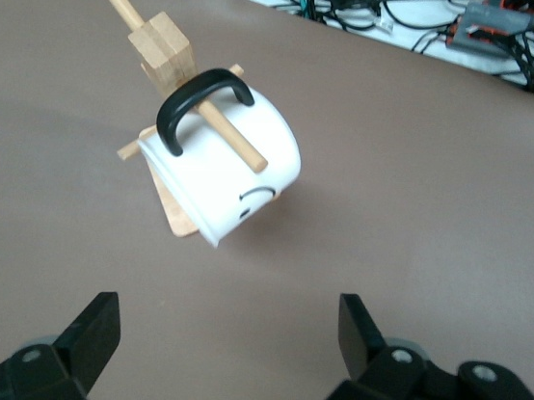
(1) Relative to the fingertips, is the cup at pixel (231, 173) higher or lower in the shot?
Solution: Higher
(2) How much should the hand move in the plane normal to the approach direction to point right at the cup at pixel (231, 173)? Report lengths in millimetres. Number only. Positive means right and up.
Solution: (-3, 55)
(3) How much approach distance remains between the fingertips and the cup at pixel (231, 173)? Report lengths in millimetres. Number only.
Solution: 78
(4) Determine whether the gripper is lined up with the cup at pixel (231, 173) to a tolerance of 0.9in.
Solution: No
